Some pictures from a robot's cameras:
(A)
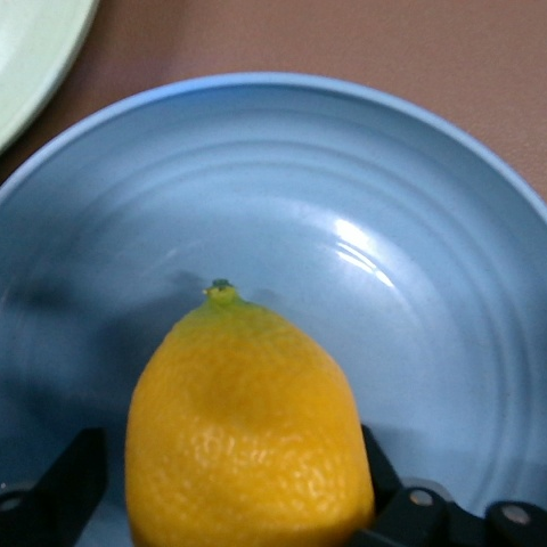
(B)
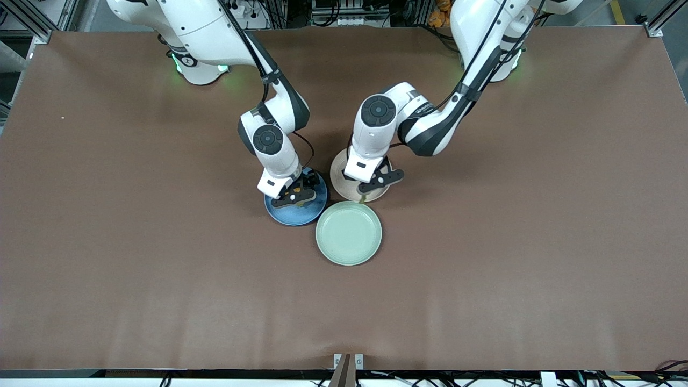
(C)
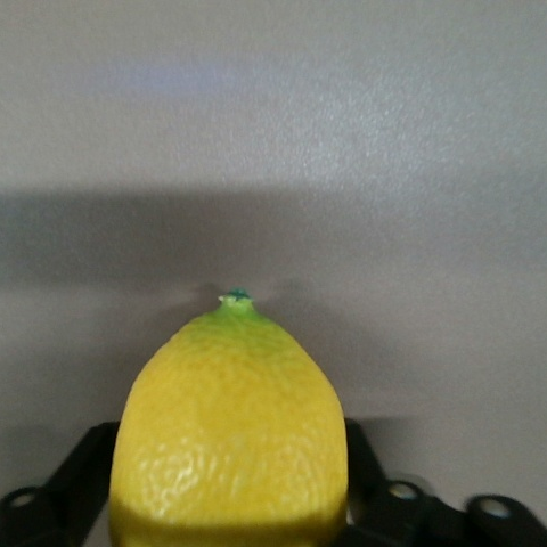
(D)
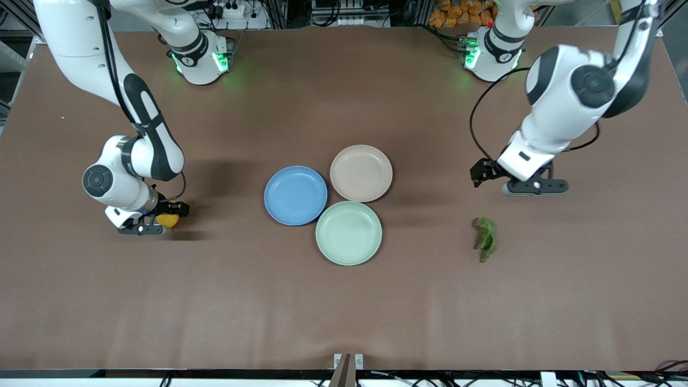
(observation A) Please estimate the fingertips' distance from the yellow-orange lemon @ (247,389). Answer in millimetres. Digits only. 85
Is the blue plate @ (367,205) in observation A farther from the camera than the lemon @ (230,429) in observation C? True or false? True
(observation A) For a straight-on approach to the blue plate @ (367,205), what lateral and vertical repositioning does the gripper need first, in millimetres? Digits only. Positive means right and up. +43, +84
